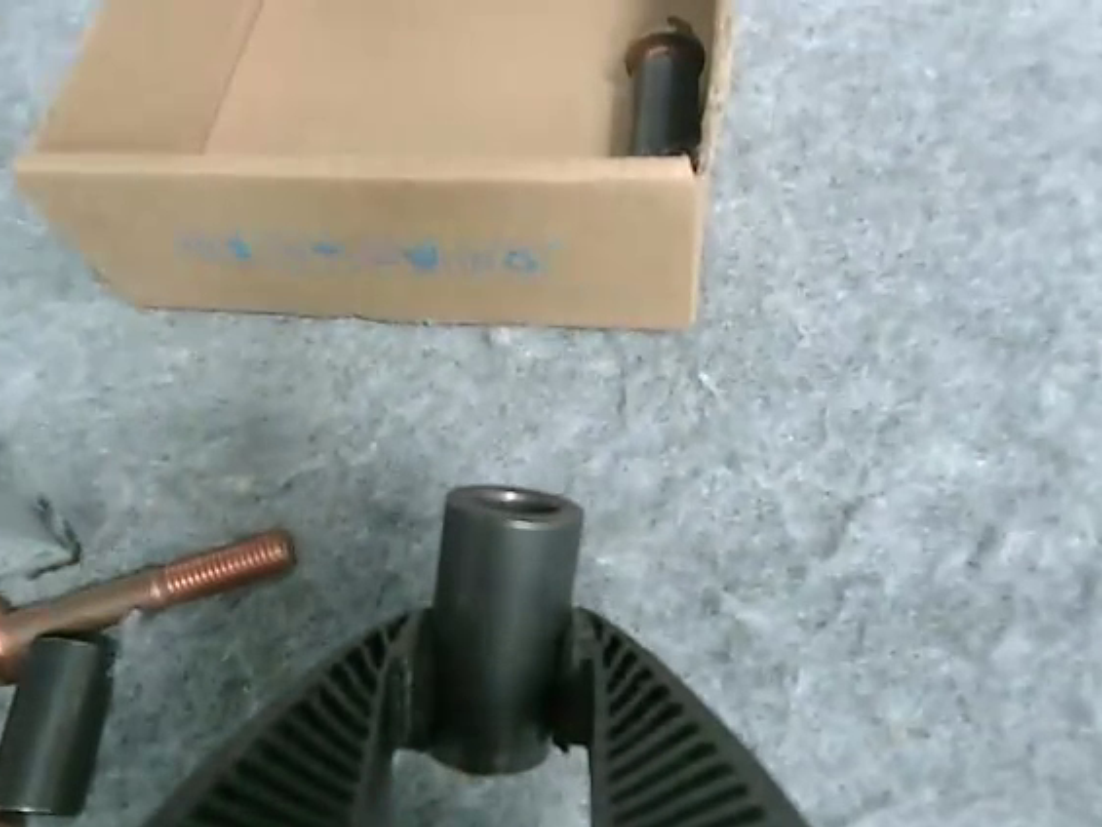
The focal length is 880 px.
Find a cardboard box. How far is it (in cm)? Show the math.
Pixel: (383, 236)
Opposite edges: (16, 165), (708, 165)
Size in pixels = 708 - 16 = 692 px
Real size: about 14.8 cm
Depth = focal length * real size / size in pixels = 880 * 14.8 / 692 = 18.8 cm
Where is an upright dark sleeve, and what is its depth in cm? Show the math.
Pixel: (504, 603)
Opposite edges: (473, 772), (519, 489)
Size in pixels = sqrt((519 - 473)^2 + (772 - 489)^2) = 287 px
Real size: about 4.1 cm
Depth = focal length * real size / size in pixels = 880 * 4.1 / 287 = 12.6 cm
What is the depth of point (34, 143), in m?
0.198
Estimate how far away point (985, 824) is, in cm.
15.4
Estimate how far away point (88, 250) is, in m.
0.215
